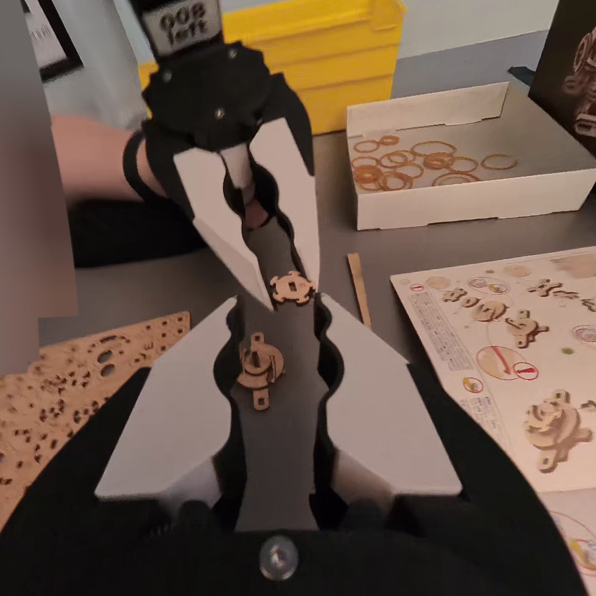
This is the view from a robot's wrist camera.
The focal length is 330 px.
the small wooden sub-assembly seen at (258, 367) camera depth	189 mm.
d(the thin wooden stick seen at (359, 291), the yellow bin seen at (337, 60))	279 mm.
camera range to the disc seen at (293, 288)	172 mm.
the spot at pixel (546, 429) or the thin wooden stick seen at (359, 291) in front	The spot at pixel (546, 429).
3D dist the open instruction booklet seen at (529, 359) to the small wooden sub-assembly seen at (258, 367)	143 mm.
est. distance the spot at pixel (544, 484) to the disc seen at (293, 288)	144 mm.
